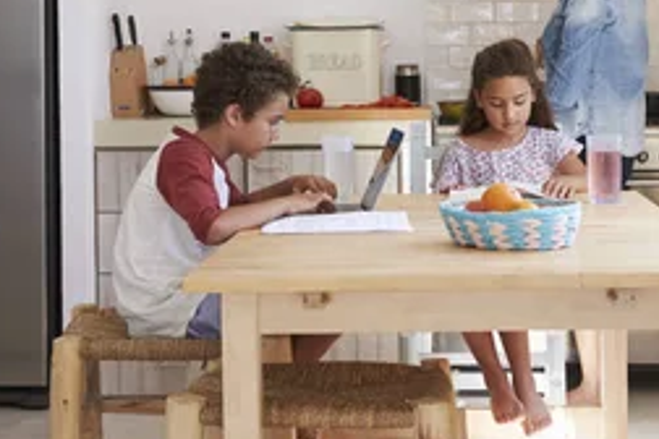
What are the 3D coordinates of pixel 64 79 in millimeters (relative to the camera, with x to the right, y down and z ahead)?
(-869, -461, 4683)

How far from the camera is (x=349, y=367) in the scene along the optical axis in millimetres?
2927

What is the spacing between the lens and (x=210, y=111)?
129 inches

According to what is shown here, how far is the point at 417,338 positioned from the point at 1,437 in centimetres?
134

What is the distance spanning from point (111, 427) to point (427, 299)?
8.20 feet

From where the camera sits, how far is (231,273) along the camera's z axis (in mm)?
2290

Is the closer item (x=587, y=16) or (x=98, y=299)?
(x=587, y=16)

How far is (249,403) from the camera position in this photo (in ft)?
7.91

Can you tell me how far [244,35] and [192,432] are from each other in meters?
2.85

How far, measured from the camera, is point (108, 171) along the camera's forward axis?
4782mm

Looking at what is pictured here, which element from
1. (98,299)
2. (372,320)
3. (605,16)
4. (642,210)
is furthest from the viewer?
(98,299)

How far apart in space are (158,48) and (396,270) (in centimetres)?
321

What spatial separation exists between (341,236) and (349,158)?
0.98 m

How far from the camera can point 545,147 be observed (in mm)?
3600

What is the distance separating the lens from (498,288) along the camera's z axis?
89.1 inches

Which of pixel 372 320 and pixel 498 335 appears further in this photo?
pixel 498 335

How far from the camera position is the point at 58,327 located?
481 cm

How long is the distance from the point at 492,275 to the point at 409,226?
0.63m

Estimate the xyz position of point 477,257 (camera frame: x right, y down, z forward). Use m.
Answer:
(0.25, 0.06, 2.40)

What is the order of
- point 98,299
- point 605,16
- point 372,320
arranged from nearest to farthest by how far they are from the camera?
point 372,320 → point 605,16 → point 98,299

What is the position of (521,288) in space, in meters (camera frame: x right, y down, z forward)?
(0.31, 0.11, 2.26)

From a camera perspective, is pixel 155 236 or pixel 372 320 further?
pixel 155 236

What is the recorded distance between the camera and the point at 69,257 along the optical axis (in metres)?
4.75
